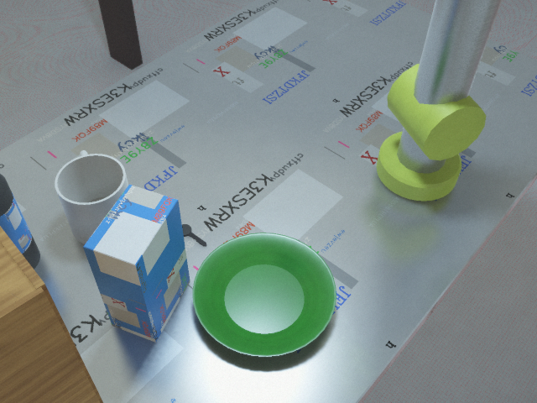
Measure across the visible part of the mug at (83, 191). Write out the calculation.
True size ≈ 9.5 cm
Edge pixels: (66, 215), (110, 156)
Size in the image = sqrt((110 - 66)^2 + (215 - 156)^2) = 74 px
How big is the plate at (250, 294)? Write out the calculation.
True size ≈ 17.5 cm
Edge pixels: (192, 294), (336, 294)
Size in the image = 336 - 192 = 144 px
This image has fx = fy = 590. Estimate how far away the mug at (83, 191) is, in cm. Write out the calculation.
Distance = focal length * true size / size in the image = 590 * 9.5 / 74 = 75.7 cm
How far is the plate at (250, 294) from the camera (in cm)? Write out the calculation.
Distance = focal length * true size / size in the image = 590 * 17.5 / 144 = 71.7 cm
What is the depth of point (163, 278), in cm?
65.4
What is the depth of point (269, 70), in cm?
104.2
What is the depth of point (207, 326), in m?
0.686
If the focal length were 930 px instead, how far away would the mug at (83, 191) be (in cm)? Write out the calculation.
Distance = focal length * true size / size in the image = 930 * 9.5 / 74 = 119.4 cm
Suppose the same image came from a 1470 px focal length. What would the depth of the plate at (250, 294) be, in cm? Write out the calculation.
Distance = focal length * true size / size in the image = 1470 * 17.5 / 144 = 178.6 cm
